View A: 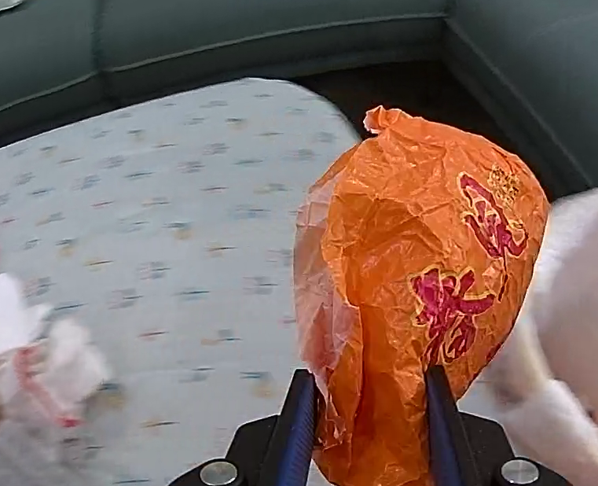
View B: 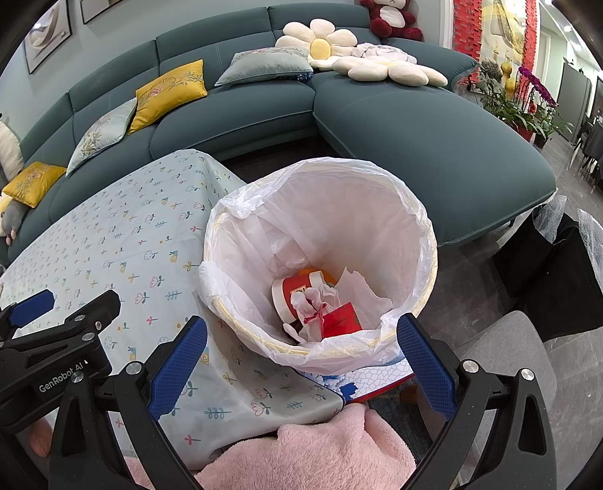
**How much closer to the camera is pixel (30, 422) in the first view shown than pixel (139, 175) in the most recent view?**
19.6cm.

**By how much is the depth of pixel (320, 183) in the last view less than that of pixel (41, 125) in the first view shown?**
46.7cm.

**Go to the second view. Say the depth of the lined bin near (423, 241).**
22.6cm.

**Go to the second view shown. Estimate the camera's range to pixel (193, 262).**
25.8cm.

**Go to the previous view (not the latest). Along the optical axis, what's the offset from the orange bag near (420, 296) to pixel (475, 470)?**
-3.9cm.

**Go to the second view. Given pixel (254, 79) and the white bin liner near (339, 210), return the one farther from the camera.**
Pixel (254, 79).

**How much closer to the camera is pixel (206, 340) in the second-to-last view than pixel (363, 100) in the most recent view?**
32.6cm.

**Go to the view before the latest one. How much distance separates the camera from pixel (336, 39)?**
86.9cm.

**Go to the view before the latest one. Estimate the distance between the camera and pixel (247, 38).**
80.7cm.

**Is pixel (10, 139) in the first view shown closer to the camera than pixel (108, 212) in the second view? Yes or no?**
No.

